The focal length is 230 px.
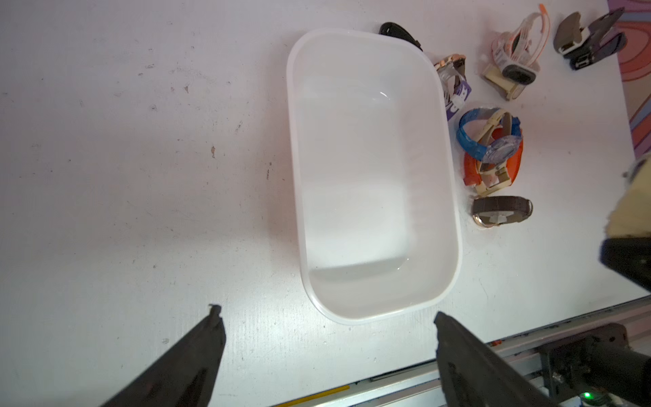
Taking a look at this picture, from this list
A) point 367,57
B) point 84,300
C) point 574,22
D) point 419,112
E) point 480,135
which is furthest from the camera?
point 574,22

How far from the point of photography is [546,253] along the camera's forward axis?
1.169 ft

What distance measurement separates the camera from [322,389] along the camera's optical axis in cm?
23.7

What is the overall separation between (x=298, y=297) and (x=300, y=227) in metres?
0.095

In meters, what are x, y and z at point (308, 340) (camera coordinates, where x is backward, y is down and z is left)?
(-0.237, 0.137, 0.019)

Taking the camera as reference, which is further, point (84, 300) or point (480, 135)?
point (480, 135)

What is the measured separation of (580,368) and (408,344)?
285mm

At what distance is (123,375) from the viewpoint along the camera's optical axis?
18.9cm

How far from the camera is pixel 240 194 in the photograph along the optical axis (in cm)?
23.0

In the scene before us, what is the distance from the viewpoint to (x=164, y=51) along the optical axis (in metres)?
0.222

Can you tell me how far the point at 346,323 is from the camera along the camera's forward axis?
0.186 m

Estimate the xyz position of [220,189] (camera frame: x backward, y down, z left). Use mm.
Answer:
(-225, -10, 105)

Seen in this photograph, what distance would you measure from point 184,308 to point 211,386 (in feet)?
0.472

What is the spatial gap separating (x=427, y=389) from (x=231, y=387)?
22.3 cm

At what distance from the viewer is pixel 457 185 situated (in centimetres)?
31.8

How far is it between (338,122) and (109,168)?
223mm

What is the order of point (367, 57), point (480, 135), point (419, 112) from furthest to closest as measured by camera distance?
1. point (480, 135)
2. point (419, 112)
3. point (367, 57)

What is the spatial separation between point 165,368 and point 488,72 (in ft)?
1.499

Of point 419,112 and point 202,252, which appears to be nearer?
point 202,252

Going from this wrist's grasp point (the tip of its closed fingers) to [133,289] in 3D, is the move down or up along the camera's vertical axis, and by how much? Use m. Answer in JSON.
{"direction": "down", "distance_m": 0.021}

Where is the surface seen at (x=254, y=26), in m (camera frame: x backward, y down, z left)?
(-0.251, -0.179, 0.080)

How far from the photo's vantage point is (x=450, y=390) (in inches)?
3.28

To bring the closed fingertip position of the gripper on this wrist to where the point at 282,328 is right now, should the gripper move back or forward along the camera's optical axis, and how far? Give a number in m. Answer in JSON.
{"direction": "forward", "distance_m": 0.135}

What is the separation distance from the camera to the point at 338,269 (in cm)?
25.1

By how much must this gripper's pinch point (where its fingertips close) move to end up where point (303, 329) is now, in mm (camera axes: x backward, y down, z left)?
(-141, 75, 24)

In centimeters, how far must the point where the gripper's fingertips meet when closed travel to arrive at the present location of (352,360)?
19.3

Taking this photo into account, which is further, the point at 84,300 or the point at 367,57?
the point at 367,57
